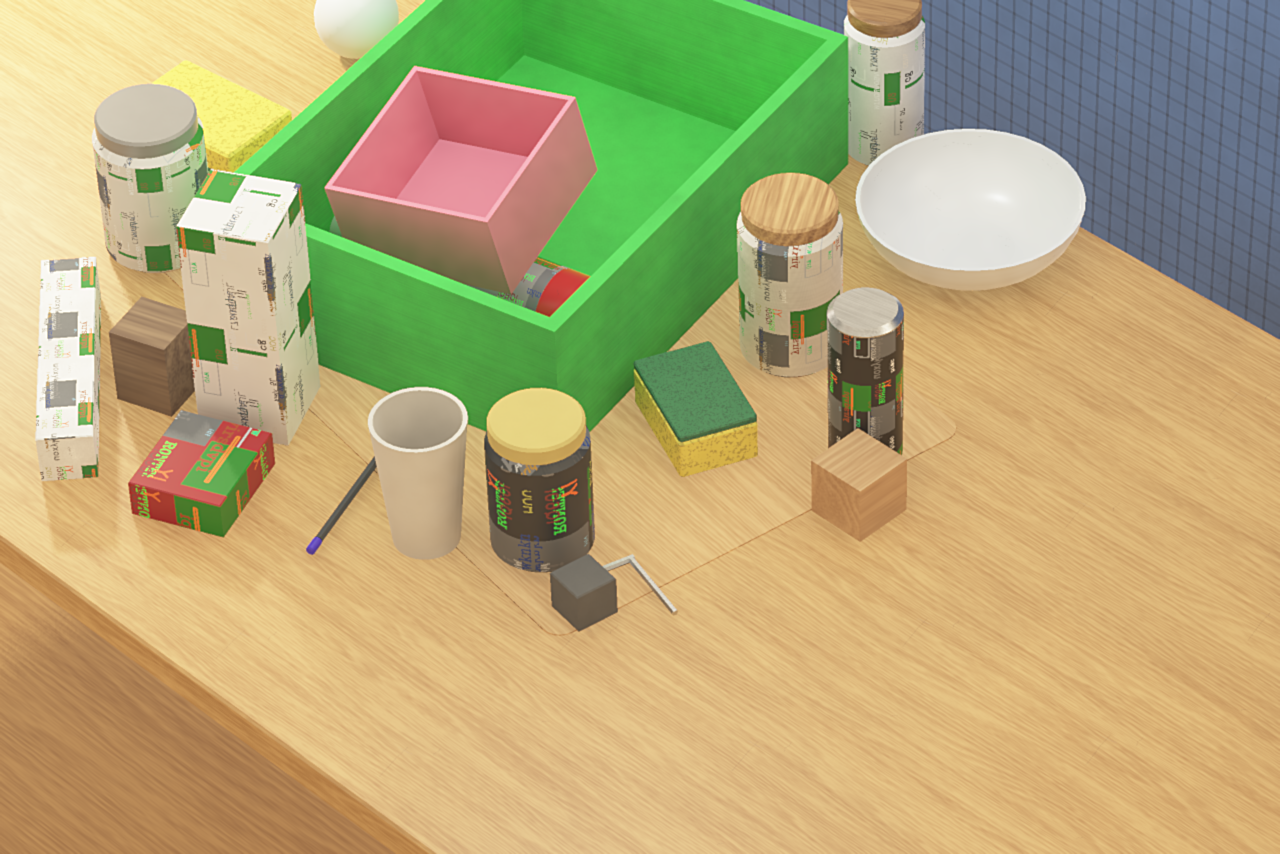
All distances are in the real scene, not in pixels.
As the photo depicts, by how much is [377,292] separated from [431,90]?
20.1cm

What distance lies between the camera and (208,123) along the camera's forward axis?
147.47 inches

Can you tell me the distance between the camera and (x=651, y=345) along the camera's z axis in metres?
3.542

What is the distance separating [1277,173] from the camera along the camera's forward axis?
3.747m

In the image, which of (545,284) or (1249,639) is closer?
(1249,639)

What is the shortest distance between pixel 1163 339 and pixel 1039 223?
15.1 centimetres

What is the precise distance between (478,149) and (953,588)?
0.531 meters

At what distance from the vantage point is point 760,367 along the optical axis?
3539 mm

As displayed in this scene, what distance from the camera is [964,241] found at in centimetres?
365.1

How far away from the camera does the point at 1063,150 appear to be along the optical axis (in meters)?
3.925

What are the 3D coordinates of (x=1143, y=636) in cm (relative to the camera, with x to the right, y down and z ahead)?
(34.2, 14.2, 332.7)

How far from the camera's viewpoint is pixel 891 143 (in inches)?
145.84

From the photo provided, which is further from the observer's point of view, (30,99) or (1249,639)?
(30,99)

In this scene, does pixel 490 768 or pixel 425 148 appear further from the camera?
pixel 425 148

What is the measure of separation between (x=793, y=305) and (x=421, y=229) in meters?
0.272

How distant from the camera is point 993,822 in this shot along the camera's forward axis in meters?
3.197

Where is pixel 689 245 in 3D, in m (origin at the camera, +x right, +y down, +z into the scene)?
(0.036, -0.131, 3.540)

